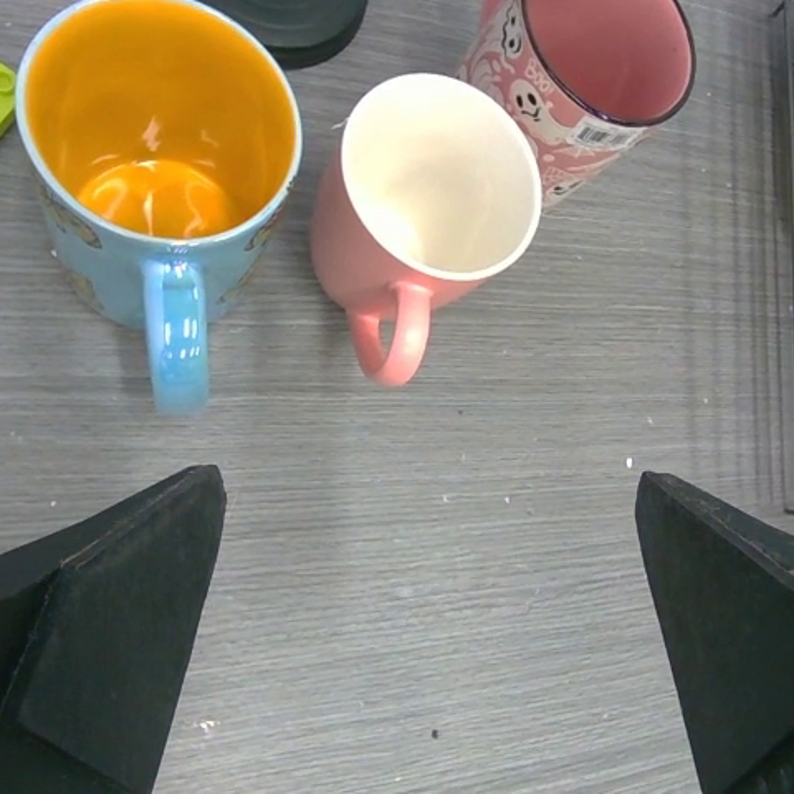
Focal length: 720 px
**Question:** Does moving the patterned mug at 583,66 leftward, as the camera sees it, eat into the gap between it and the pink mug at 425,184? Format: JSON
**Answer:** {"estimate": "yes"}

**Question:** Which way would a fan aimed from the patterned mug at 583,66 at the pink mug at 425,184 push the air, right or left as seen by the camera? Format: JSON
**Answer:** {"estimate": "left"}

**Question:** To extend this photo's scene beyond the gripper, continuing away from the orange mug at 161,166, should I add canvas on the right or left edge? Format: JSON
**Answer:** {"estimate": "right"}

